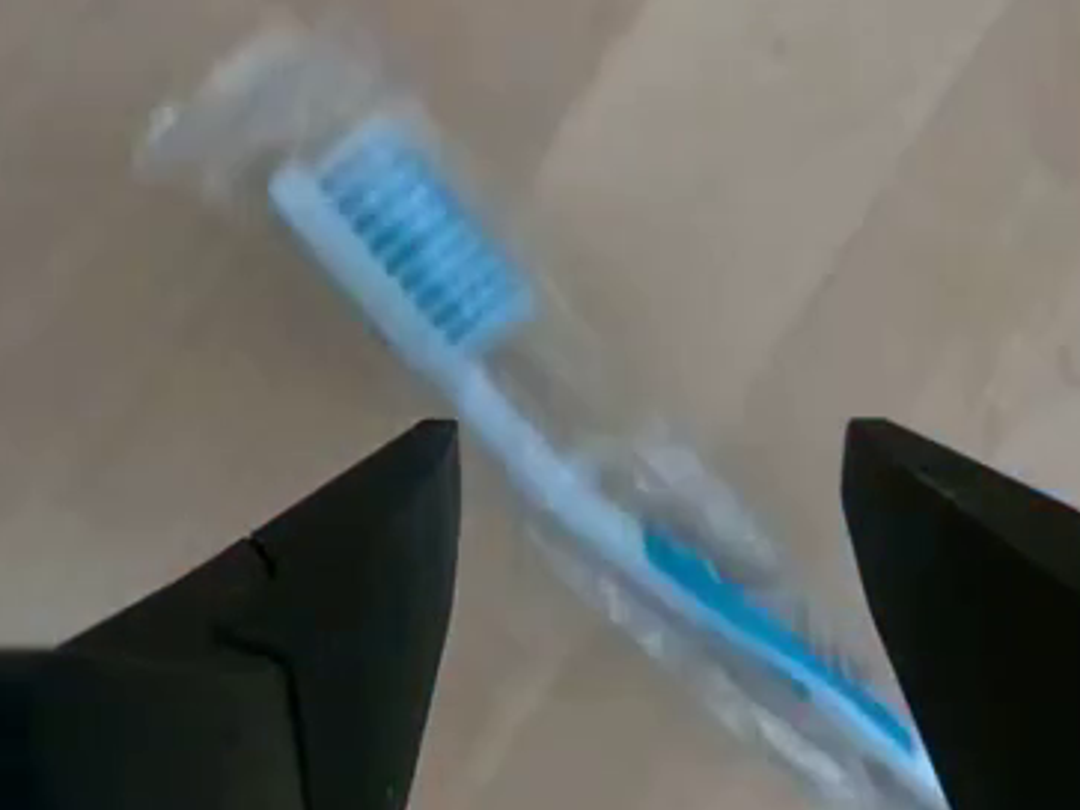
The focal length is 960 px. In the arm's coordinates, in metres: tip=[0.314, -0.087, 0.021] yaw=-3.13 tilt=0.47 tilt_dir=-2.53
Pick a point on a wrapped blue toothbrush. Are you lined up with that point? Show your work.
Wrapped blue toothbrush: pixel (498, 358)
Spot straight below the gripper: (571, 411)
Error right in the picture ≈ -0.010 m
Error up in the picture ≈ 0.008 m
Picture right, in the arm's axes = (cos(yaw), sin(yaw)) = (cos(-3.13), sin(-3.13)) = (-1.000, -0.012)
Picture up, in the arm's axes = (-sin(yaw), cos(yaw)) = (0.012, -1.000)
Move = error right × picture right + error up × picture up = -0.010 × (-1.000, -0.012) + 0.008 × (0.012, -1.000) = (0.010, -0.008) m
Goal = tip + move = (0.314, -0.087) + (0.010, -0.008) = (0.324, -0.095) m
Length of the move = √(0.010² + (-0.008)²) = 0.013 m
Lined up (within 0.02 m)? 0.013 < 0.02, so yes
